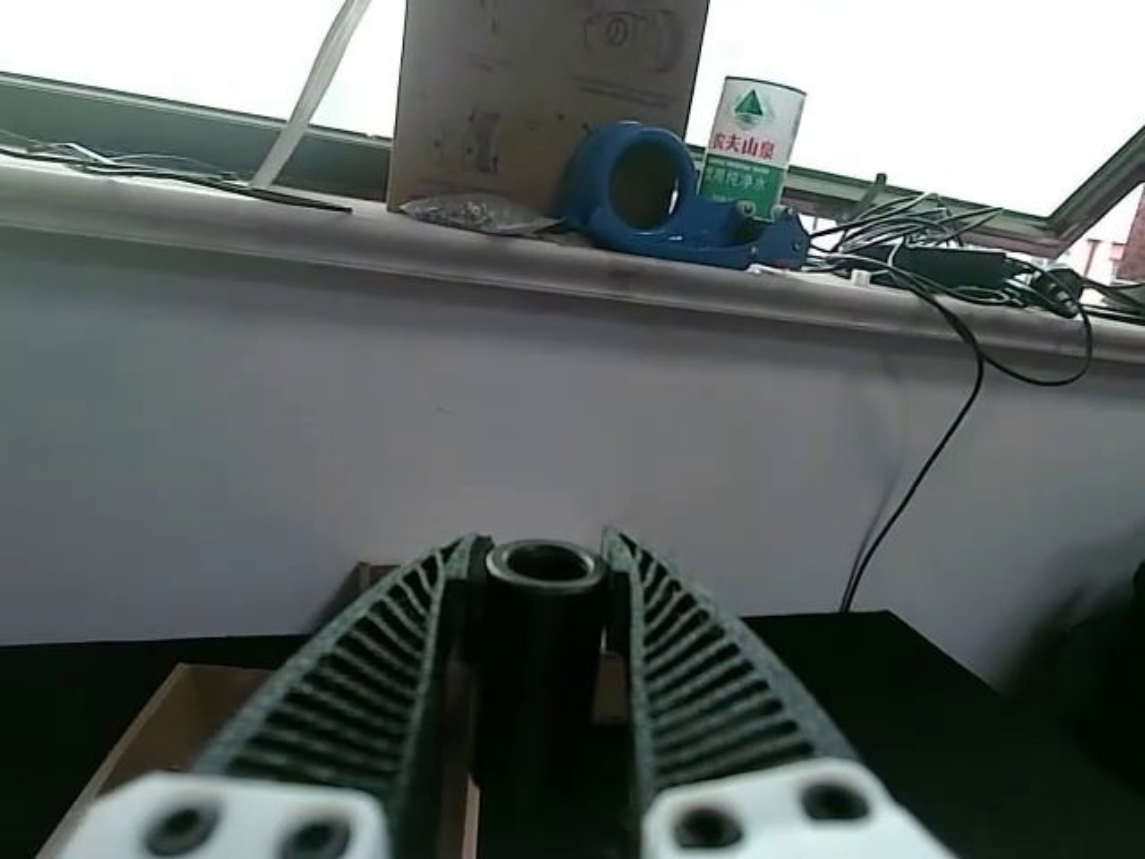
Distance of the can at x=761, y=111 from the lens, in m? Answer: 0.536 m
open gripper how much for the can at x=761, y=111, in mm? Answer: 56 mm
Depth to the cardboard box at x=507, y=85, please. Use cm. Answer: 47.4 cm
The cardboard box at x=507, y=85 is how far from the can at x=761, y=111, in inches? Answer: 6.8 in
